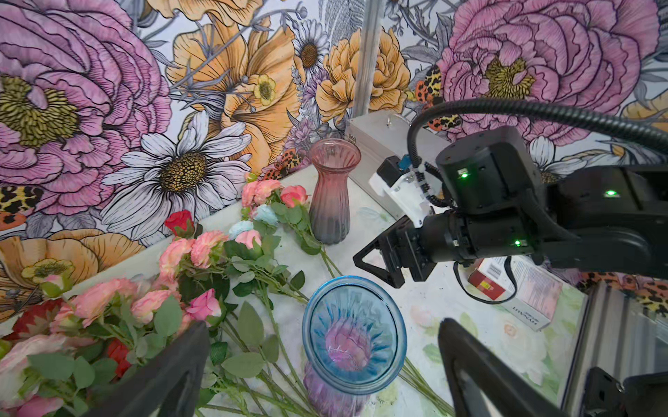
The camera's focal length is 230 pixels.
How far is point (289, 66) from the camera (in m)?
0.572
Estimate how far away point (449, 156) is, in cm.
23.1
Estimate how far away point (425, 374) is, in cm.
38.9
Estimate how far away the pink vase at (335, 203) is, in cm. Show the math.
Physical size ≈ 22.2 cm
Edge pixels: (335, 139), (335, 243)
Size in the image = 243 - 139 = 104 px
Distance from the camera = focal length · physical size / size in the image = 230 · 22.2 / 104 = 49.1 cm
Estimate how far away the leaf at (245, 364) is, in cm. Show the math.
Physical size ≈ 5.9 cm
Edge pixels: (222, 366), (264, 364)
Size in the image = √((264 - 222)² + (366 - 364)²) = 42 px
Distance from the camera = focal length · physical size / size in the image = 230 · 5.9 / 42 = 32.3 cm
